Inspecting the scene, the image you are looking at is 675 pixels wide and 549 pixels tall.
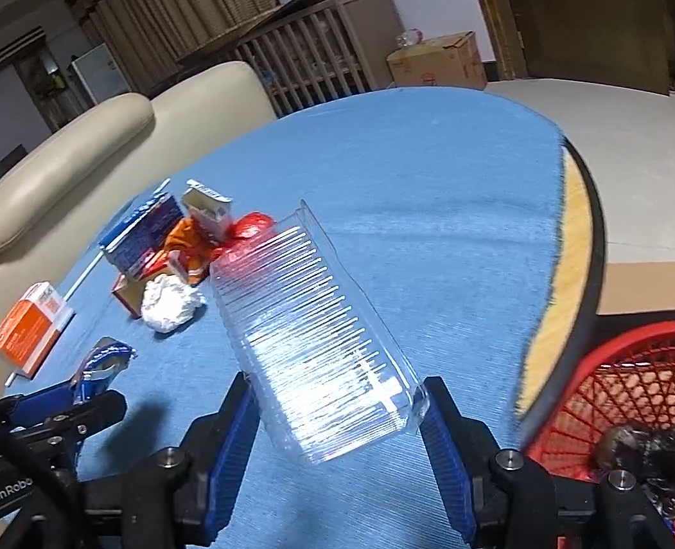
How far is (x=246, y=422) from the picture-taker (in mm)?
96

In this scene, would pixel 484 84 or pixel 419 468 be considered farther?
pixel 484 84

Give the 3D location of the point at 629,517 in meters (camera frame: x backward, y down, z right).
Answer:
(-0.051, 0.048, 0.058)

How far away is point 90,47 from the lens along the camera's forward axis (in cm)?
347.0

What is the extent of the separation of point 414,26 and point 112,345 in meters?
2.666

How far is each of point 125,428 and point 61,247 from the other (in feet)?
1.979

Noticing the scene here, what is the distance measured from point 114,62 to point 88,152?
13.534 feet

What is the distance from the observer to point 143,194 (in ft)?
2.648

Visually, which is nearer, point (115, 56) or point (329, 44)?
point (329, 44)

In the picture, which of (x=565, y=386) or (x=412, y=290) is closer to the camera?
(x=565, y=386)

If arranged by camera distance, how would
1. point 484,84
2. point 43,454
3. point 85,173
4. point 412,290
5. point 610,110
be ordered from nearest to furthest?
point 43,454
point 412,290
point 85,173
point 610,110
point 484,84

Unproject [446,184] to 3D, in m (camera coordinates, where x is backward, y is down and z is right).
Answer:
(-0.363, -0.086, 0.104)

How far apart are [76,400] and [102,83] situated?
471.0 cm

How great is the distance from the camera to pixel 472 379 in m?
0.206

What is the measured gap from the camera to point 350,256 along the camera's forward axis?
0.337 meters

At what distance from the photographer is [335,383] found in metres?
0.120

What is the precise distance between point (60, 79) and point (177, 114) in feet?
13.534

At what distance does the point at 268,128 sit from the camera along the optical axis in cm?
79.4

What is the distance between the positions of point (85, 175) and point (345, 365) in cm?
83.1

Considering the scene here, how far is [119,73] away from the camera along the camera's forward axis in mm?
3620

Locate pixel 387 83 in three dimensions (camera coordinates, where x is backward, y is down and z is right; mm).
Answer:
(-2105, -1108, 293)

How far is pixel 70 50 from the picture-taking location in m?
3.300

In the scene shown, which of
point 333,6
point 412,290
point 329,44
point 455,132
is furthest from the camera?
point 329,44
